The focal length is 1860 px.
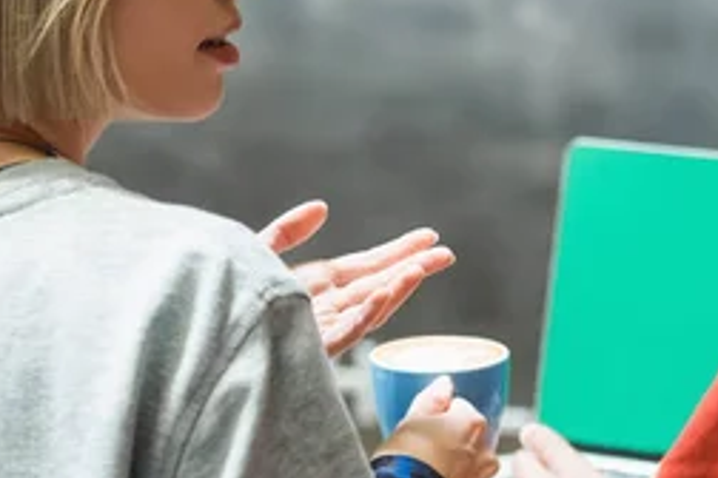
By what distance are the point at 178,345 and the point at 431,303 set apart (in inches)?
84.3

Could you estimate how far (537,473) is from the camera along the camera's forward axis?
1.44 metres

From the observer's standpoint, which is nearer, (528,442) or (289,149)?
(528,442)

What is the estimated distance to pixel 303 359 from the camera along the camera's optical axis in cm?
98

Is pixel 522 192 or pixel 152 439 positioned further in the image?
pixel 522 192

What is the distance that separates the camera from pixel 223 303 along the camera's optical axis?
37.8 inches

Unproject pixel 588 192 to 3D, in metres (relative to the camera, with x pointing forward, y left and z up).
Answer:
(2.08, -0.26, 0.05)

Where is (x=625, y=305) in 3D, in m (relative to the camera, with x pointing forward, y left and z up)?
(2.05, -0.29, -0.07)

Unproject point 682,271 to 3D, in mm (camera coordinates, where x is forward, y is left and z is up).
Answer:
(2027, -354, -36)

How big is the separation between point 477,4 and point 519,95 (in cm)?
16

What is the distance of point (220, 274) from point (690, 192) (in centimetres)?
115

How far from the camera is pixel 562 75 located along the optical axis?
9.60 ft

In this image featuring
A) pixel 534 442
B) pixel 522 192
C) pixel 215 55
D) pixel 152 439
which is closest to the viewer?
pixel 152 439

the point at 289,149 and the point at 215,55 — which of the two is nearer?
the point at 215,55

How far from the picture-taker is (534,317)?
3060 millimetres

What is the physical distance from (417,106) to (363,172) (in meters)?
0.15

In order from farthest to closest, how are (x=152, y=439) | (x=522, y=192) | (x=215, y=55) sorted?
(x=522, y=192) → (x=215, y=55) → (x=152, y=439)

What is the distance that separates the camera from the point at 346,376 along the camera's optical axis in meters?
2.73

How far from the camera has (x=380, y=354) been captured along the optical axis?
1633 millimetres

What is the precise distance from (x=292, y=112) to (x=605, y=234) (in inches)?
42.6

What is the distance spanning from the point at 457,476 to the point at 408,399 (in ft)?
1.12

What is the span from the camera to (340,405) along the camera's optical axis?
1006mm

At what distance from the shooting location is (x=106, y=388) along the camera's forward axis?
3.12ft
